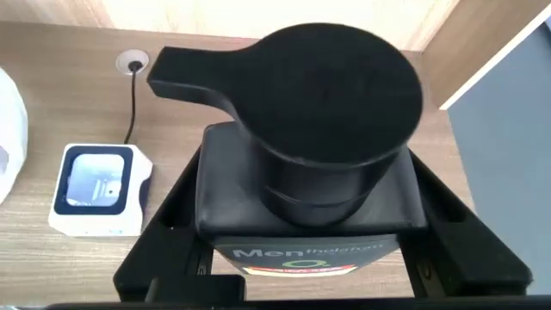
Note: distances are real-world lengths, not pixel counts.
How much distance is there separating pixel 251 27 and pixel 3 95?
1.341 ft

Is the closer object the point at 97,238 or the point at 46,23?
the point at 97,238

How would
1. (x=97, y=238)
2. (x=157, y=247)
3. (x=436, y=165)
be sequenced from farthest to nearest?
(x=436, y=165) → (x=97, y=238) → (x=157, y=247)

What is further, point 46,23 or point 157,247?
point 46,23

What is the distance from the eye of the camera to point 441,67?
54.0 cm

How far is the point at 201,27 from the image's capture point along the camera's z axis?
0.539 m

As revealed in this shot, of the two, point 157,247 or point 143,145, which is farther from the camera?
point 143,145

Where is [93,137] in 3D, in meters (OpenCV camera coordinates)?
(-0.303, -0.026, 0.464)

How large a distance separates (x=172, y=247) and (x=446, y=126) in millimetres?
589

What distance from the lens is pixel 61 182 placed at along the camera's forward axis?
14.61 inches

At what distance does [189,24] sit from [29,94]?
0.304 meters

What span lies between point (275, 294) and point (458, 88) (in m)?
0.469

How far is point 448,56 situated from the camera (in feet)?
1.725

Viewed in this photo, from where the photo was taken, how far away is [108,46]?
21.25 inches

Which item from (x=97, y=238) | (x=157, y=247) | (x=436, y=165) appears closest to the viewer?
(x=157, y=247)

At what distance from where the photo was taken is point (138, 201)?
15.73 inches

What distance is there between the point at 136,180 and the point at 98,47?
31.4 cm

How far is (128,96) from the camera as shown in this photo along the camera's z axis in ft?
1.650

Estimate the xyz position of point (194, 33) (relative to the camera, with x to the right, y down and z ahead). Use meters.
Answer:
(-0.164, -0.242, 0.566)

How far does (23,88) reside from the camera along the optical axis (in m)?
0.484

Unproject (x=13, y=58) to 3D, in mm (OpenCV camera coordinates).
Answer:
(-477, -172, 507)

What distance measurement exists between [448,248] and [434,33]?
61.4 cm

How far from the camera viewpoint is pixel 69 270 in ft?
1.227
